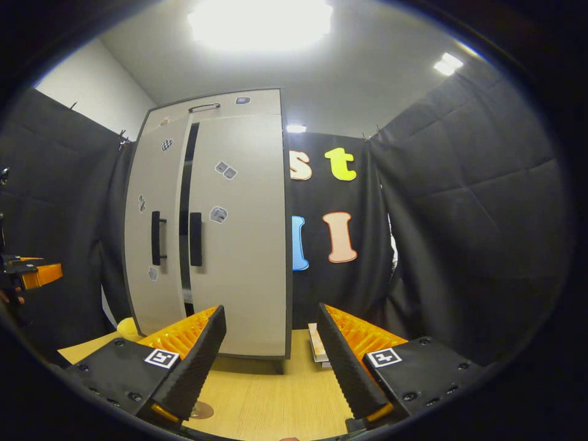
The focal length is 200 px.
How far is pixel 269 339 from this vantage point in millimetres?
425

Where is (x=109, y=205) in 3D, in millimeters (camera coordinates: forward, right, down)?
(1008, -1421, -149)

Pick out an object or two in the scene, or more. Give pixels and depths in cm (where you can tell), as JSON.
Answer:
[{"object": "small brown round coaster", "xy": [200, 410]}, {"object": "tall grey cabinet", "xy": [239, 245], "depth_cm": 43.5}]

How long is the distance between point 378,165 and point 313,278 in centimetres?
87.1

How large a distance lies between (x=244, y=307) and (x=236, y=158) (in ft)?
1.385

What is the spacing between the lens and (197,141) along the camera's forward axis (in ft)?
1.501

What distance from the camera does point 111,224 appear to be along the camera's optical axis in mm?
993

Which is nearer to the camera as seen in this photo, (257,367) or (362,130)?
(257,367)

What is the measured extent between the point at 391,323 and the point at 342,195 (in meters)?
0.909

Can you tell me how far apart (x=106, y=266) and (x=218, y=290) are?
1322mm

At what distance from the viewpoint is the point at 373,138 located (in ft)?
3.742

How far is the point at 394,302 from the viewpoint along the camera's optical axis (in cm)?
93.5

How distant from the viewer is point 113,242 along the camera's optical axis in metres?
0.983

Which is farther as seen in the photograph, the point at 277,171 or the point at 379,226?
the point at 379,226

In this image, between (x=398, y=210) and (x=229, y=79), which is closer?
(x=398, y=210)

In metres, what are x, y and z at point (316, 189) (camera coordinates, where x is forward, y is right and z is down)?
(1.079, 0.131, -0.196)

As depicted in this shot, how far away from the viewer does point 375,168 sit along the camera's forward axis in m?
1.158

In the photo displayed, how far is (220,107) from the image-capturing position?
49.4 cm
